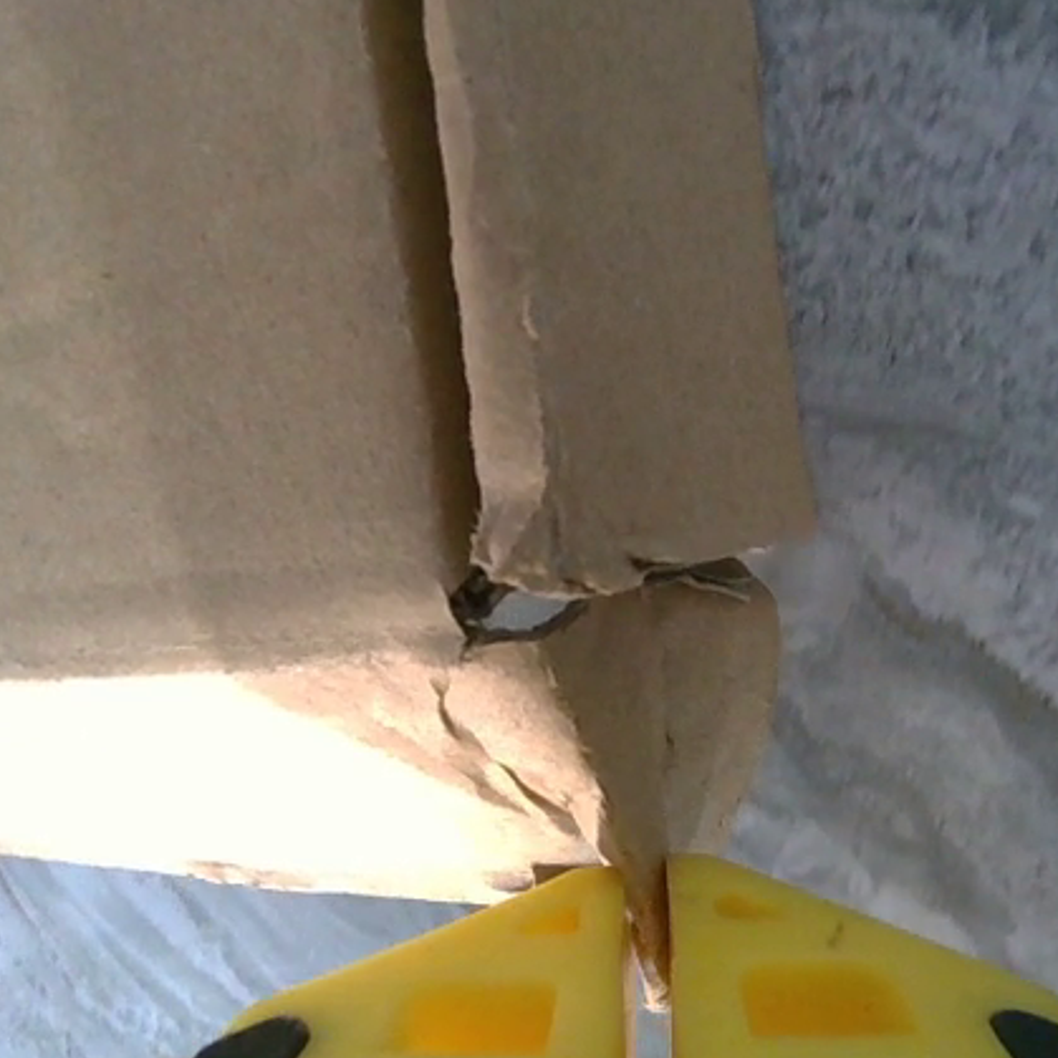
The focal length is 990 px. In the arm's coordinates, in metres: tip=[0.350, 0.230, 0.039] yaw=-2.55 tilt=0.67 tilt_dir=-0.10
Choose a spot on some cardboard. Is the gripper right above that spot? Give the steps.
Cardboard: pixel (167, 332)
Going straight down, the gripper lands at: (755, 836)
Offset right in the picture ≈ -0.023 m
Offset up in the picture ≈ 0.053 m
Picture right, in the arm's axes = (cos(yaw), sin(yaw)) = (cos(-2.55), sin(-2.55)) = (-0.830, -0.558)
Picture up, in the arm's axes = (-sin(yaw), cos(yaw)) = (0.558, -0.830)
Move = offset right * picture right + offset up * picture up = -0.023 * (-0.830, -0.558) + 0.053 * (0.558, -0.830) = (0.049, -0.031) m
Target = tip + move = (0.350, 0.230) + (0.049, -0.031) = (0.399, 0.199) m
Distance to move = sqrt(0.049^2 + (-0.031)^2) = 0.058 m
Lined up (within 0.02 m)? 0.058 >= 0.02, so no
